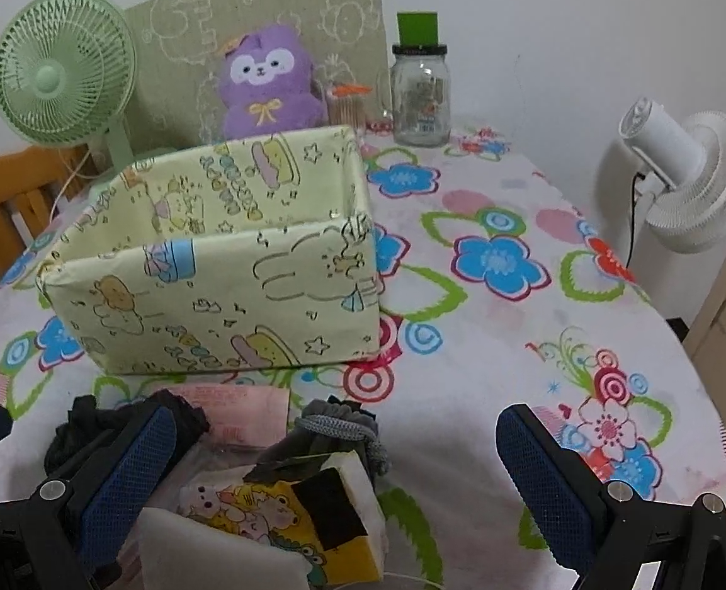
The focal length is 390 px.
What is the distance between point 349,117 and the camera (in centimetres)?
51.8

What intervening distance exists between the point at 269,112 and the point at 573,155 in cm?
57.3

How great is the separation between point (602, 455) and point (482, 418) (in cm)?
7.5

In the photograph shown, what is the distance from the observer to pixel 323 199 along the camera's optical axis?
30.9cm

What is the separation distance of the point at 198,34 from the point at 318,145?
0.42m

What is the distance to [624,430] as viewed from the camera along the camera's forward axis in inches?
7.01

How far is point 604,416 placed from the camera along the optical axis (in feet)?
0.61

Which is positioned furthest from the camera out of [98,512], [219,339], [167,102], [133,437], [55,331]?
[167,102]

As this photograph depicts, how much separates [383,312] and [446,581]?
0.17 m

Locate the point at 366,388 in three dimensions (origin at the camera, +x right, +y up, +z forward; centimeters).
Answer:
(0.2, -5.4, 21.9)

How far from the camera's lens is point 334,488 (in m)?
0.12

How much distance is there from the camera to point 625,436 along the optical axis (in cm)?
17.5

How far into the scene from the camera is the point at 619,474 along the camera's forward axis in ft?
0.52

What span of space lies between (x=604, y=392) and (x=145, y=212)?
369mm

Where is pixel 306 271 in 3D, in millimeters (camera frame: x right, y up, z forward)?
(-26, 11, 178)

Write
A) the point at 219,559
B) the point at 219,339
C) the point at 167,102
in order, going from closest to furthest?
the point at 219,559 → the point at 219,339 → the point at 167,102

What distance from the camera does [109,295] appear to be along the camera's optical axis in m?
0.17

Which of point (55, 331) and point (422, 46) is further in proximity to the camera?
point (422, 46)

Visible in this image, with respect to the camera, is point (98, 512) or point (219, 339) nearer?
point (98, 512)

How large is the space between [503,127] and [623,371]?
541mm

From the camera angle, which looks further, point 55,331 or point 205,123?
point 205,123

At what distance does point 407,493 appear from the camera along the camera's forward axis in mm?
170

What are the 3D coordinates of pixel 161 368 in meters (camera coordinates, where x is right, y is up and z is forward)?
(-0.127, -0.047, 0.219)
